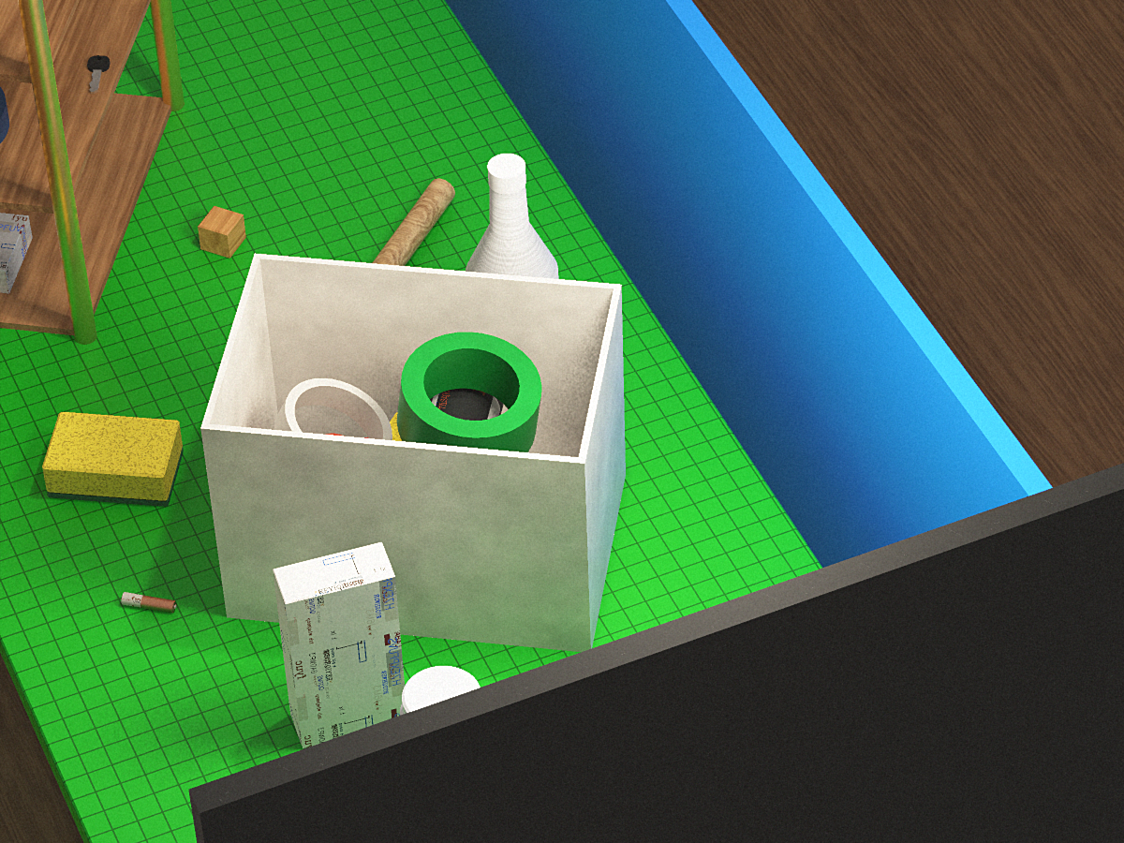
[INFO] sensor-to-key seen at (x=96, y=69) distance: 3.3 m
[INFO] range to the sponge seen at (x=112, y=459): 3.1 m
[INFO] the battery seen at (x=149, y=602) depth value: 3.0 m
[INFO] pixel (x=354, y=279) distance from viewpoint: 3.0 m
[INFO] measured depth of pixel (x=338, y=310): 3.0 m
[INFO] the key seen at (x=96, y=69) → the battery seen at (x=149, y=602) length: 0.5 m
